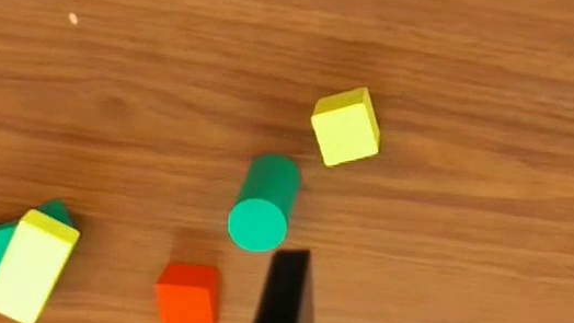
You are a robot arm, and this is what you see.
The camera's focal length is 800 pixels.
pixel <515, 110> distance to camera (inches)	17
larger camera distance the green cylinder seen at <267, 203> or pixel <559, 284>	pixel <559, 284>
distance pixel <486, 253> to the green cylinder seen at <267, 203> (inches)	6
pixel <192, 93> depth from viewpoint (inches)	18
the desk seen at <573, 67> distance to camera (inches)	16
